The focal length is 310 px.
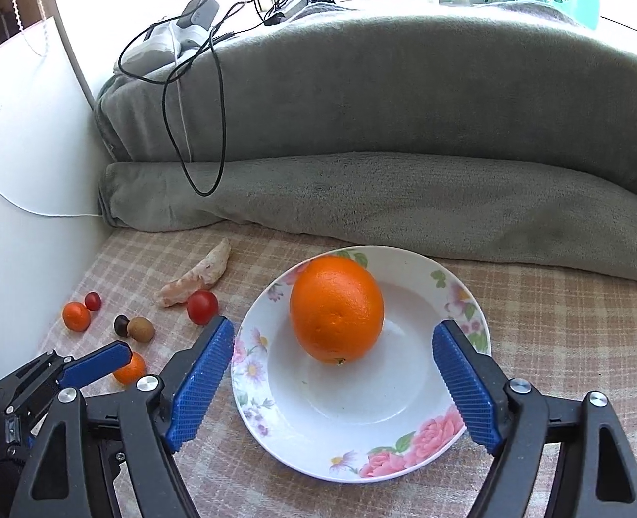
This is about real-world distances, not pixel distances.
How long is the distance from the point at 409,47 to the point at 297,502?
13.47 inches

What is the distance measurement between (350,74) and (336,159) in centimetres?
8.3

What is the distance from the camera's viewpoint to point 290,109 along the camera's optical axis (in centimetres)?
26.9

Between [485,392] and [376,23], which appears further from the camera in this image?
[376,23]

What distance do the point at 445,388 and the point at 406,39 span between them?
25.4cm

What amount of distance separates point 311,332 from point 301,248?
141 millimetres

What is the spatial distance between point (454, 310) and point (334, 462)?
0.436 ft

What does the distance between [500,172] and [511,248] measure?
2.69 inches

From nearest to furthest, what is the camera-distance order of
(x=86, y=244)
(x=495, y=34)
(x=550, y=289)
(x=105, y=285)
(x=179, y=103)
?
(x=495, y=34) < (x=550, y=289) < (x=179, y=103) < (x=105, y=285) < (x=86, y=244)

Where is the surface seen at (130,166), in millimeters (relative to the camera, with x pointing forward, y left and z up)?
(403, 302, 142)

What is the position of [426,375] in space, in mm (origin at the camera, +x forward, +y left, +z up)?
(195, -75, -83)

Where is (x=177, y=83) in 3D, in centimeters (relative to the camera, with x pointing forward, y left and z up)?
(28.2, 16.5, 19.8)

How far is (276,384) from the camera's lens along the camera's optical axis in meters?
0.209

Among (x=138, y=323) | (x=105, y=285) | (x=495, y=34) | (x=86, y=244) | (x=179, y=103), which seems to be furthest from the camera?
(x=86, y=244)

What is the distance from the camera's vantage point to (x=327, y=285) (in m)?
0.194

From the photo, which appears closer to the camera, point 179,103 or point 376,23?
point 376,23

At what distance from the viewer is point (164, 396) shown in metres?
0.072

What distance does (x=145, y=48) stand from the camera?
289mm

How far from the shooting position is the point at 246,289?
0.973ft

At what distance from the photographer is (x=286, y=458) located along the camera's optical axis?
15.7 centimetres

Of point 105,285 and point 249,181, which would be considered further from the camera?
point 105,285

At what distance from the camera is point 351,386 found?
20.8cm

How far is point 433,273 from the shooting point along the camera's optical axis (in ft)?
0.731
